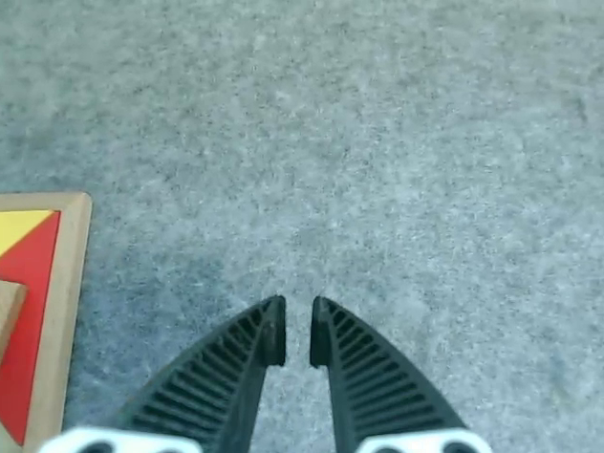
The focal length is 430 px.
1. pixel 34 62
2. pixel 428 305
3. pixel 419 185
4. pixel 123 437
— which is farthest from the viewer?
pixel 34 62

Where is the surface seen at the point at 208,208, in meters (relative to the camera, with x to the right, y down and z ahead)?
(-0.044, -0.008, 0.206)

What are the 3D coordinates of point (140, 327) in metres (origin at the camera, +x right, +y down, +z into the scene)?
(-0.069, 0.043, 0.188)

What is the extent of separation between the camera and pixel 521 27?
24.1 centimetres

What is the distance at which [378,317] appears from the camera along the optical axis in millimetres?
188

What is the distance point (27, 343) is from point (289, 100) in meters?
0.16

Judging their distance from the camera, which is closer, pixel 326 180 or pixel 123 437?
pixel 123 437

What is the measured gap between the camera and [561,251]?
7.70 inches

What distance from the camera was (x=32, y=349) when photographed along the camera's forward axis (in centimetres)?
17.8

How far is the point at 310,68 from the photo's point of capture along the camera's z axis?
234 millimetres

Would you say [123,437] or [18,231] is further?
[18,231]

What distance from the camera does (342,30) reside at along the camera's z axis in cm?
24.3

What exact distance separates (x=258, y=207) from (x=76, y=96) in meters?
0.12

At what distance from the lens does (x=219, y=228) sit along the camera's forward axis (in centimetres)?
20.3

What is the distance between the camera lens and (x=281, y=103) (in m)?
0.23

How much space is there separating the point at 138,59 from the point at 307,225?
13.3 cm

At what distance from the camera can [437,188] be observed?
208mm

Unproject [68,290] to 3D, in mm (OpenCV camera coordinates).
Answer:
(-99, 27, 186)

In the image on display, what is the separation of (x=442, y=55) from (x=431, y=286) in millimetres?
129

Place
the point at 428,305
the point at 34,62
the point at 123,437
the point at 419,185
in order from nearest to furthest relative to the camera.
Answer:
the point at 123,437
the point at 428,305
the point at 419,185
the point at 34,62

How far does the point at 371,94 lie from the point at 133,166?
12.7 cm

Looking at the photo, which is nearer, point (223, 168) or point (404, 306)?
point (404, 306)

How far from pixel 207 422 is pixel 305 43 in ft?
0.69
